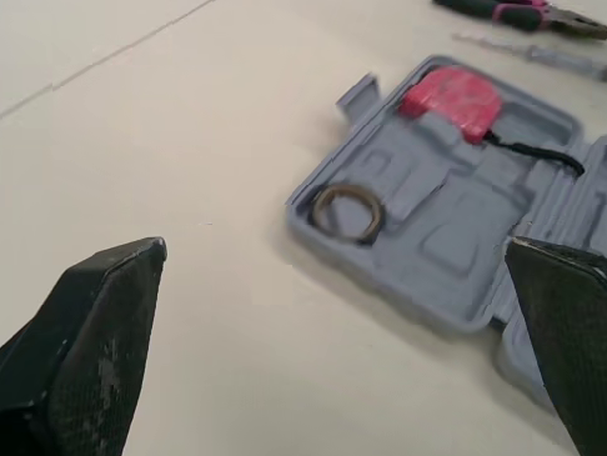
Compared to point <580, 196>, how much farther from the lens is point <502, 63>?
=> Just about 11.0 centimetres.
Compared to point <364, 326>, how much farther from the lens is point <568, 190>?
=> Just about 4.6 centimetres.
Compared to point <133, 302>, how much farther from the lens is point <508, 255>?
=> Just about 2.3 centimetres.
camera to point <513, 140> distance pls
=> About 33.3 centimetres from the camera.
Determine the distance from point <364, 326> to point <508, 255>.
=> I get 15.1 centimetres.
